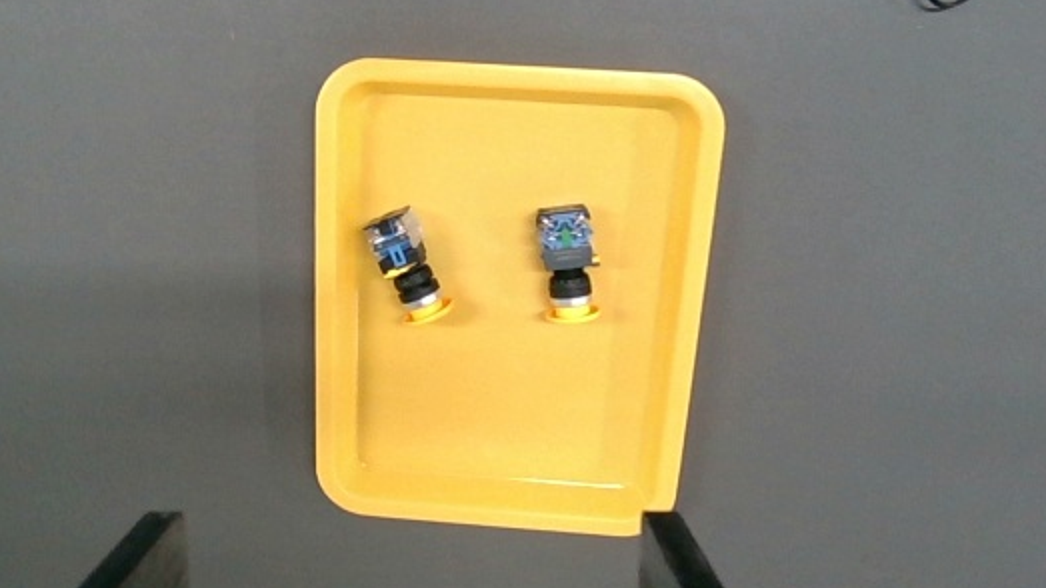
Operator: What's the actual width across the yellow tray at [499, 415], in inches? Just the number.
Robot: 10.4
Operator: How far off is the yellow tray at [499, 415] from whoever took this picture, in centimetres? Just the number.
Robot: 58.4
